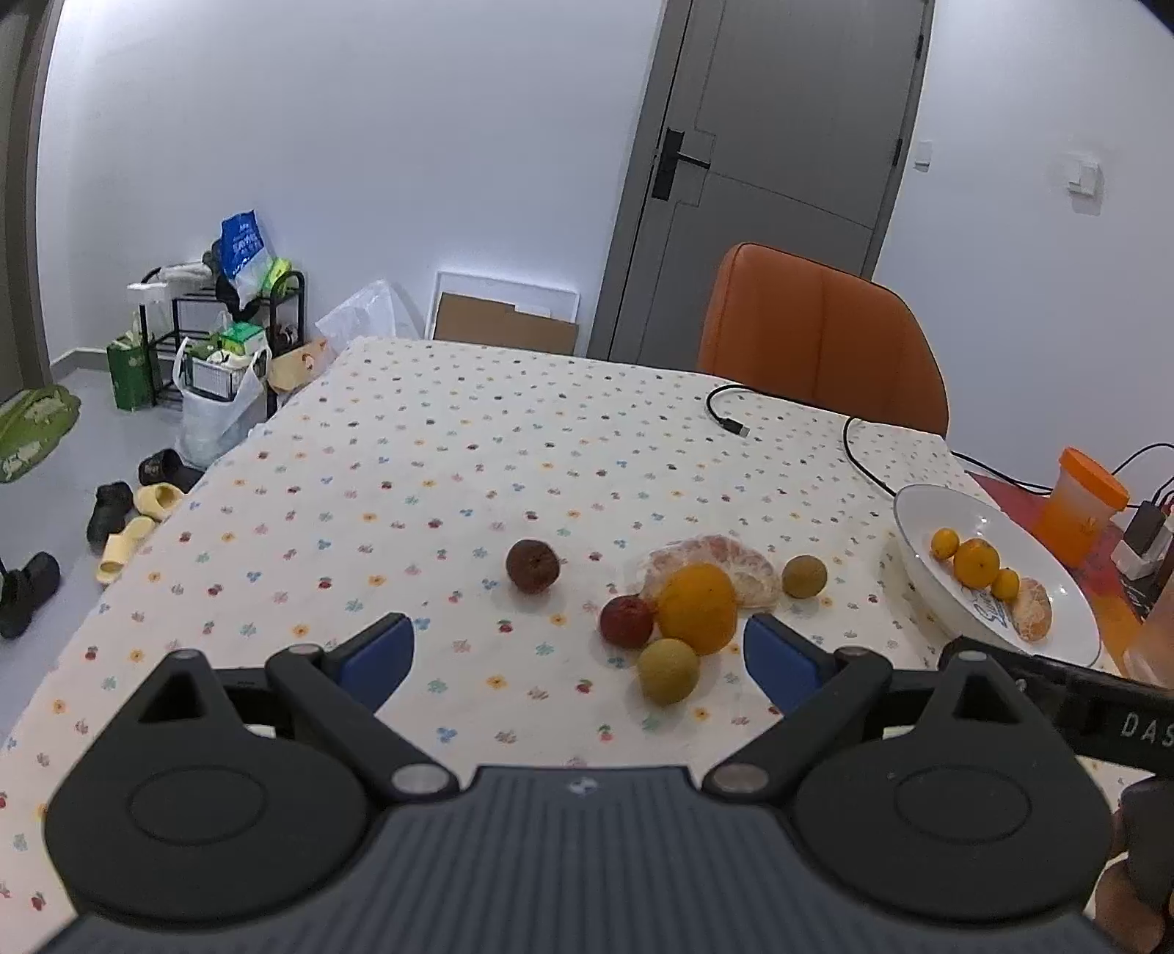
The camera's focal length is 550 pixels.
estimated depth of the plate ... 36.4 centimeters
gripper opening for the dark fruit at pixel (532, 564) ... 2.5 centimeters
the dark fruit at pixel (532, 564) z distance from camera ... 25.1 centimeters
